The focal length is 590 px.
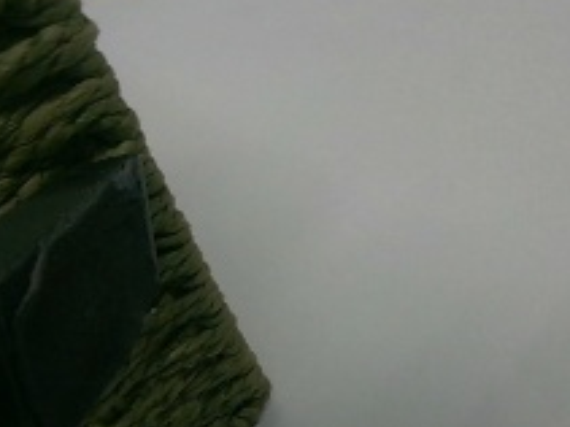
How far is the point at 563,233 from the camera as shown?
0.174 metres

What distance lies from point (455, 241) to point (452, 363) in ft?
0.146

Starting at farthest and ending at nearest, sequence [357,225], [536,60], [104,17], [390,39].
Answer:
[104,17]
[390,39]
[536,60]
[357,225]

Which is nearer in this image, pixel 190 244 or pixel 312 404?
pixel 190 244

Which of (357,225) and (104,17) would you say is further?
(104,17)

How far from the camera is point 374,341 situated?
16.3 cm

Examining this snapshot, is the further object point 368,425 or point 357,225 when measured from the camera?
point 357,225

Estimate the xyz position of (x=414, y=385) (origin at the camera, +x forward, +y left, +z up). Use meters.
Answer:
(0.151, -0.034, -0.045)

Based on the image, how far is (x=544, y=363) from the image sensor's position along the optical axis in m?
0.145

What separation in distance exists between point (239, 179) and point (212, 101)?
6.4 centimetres

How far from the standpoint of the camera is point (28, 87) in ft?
0.288

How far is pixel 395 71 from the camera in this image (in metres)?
0.265

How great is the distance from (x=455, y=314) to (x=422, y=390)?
26 millimetres

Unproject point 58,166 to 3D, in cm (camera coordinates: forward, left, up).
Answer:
(9.2, 3.3, 0.7)

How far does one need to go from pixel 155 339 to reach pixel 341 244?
0.086 m

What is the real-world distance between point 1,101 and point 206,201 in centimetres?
14.0

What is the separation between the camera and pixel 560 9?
0.911 ft

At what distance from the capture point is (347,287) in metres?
0.180

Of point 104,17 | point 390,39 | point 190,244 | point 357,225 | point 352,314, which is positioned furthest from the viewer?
point 104,17

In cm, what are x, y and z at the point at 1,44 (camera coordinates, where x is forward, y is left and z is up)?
(8.4, 3.7, 2.3)

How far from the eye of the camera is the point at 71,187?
3.40 inches

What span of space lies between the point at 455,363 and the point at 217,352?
63 millimetres

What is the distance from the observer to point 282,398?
0.158 metres
